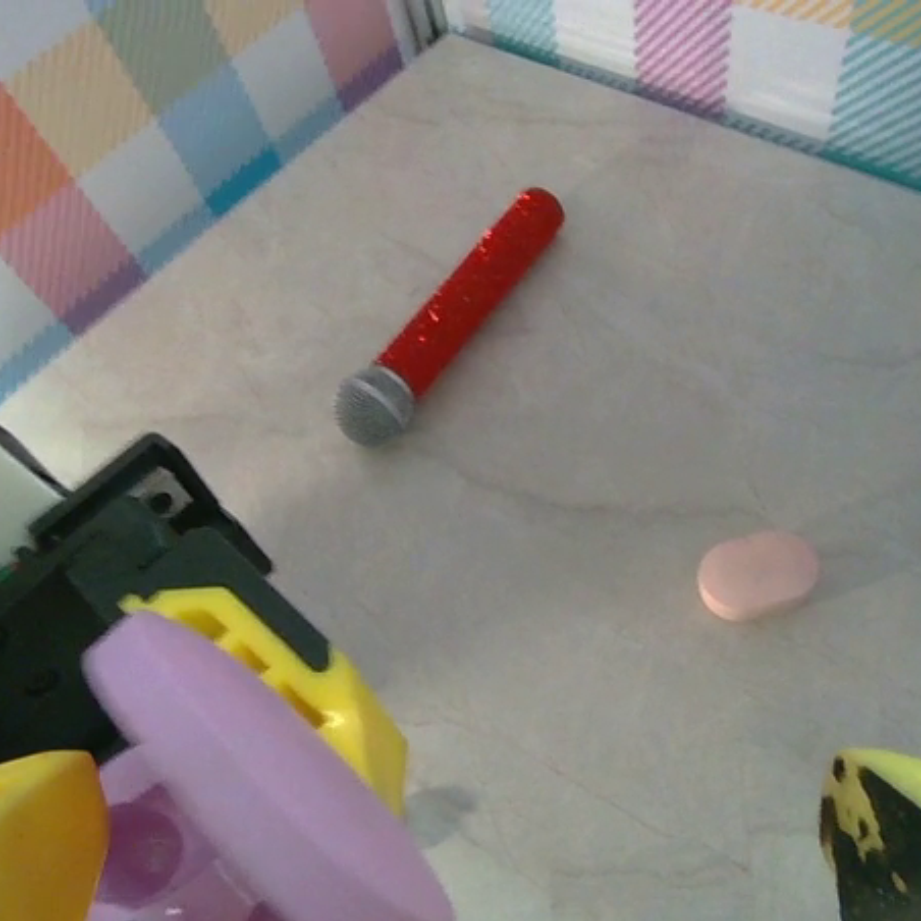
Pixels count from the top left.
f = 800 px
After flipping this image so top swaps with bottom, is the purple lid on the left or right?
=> left
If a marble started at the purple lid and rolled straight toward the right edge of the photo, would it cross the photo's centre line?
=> yes
